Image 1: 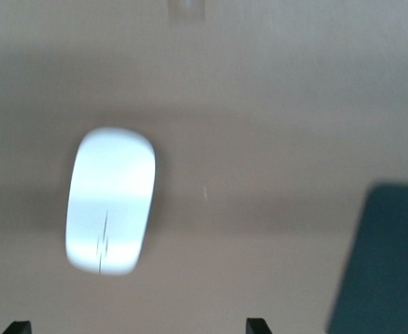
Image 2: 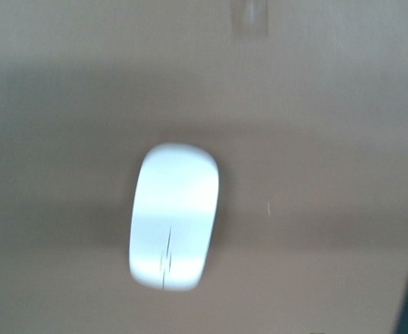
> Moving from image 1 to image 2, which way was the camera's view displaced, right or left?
left
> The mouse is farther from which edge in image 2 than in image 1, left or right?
left
